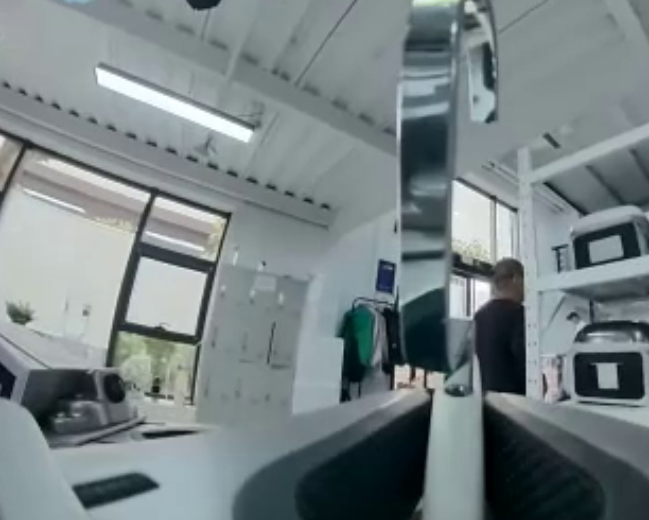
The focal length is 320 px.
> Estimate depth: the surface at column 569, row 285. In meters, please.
Depth: 0.747 meters.
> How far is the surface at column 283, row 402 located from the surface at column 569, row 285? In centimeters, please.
Just about 285.6 centimeters.
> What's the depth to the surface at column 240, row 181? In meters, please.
3.554 meters from the camera.
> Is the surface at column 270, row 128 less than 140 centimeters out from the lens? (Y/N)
N.
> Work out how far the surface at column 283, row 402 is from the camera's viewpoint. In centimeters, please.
Looks like 307.0 centimeters.
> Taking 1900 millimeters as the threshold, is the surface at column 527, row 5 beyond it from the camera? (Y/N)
N.
